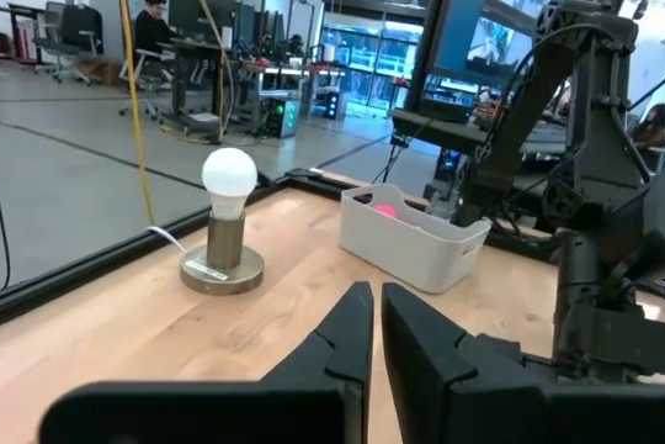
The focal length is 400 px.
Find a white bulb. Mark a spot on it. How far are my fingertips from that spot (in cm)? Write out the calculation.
Where the fingertips would meet: pixel (375, 295), depth ≈ 11.0 cm
White bulb: pixel (229, 174), depth ≈ 41.7 cm
Forward = object depth − fingertip depth = 41.7 − 11.0 = 30.7 cm
Right of the fingertips ≈ -12.4 cm
Down from the fingertips ≈ -7.3 cm
Distance = √(forward² + right² + down²) = √(30.7² + (-12.4)² + (-7.3)²) = 33.9 cm
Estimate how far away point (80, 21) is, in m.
5.009
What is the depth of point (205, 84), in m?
4.575
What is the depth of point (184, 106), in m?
4.654
